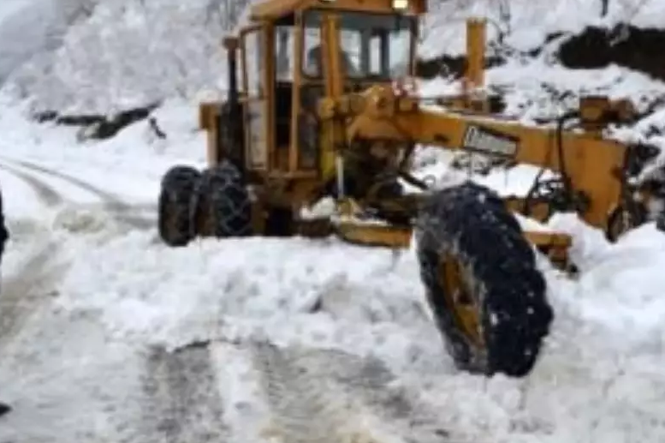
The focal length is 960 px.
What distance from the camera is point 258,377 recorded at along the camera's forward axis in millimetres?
5005

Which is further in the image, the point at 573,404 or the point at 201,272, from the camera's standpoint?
the point at 201,272

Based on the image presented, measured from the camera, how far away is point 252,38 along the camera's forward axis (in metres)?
9.23

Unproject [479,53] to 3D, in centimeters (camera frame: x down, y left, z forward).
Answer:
(-144, -126, 817)

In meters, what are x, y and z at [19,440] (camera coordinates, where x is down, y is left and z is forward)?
(0.93, 1.34, 4.14)

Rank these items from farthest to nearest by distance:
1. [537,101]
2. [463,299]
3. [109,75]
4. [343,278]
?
[109,75], [537,101], [343,278], [463,299]

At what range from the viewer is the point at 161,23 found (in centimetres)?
4741

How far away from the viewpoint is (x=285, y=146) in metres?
9.05

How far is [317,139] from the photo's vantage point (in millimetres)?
8586

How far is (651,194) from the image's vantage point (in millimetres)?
5171

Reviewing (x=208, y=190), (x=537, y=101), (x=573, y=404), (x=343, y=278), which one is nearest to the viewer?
(x=573, y=404)

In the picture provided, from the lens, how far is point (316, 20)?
8240 millimetres

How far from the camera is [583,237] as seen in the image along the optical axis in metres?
5.32

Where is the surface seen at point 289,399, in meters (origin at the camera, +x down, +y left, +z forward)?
(0.86, 0.21, 4.63)

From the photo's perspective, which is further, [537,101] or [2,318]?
[537,101]

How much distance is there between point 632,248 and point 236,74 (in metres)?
6.04

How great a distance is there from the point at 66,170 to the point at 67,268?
18349mm

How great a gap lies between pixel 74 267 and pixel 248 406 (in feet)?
13.7

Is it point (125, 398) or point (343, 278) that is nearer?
point (125, 398)

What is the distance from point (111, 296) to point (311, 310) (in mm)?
1619

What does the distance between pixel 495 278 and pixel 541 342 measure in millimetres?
362

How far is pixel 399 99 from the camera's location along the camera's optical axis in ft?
22.9

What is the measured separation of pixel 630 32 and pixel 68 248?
36.6ft
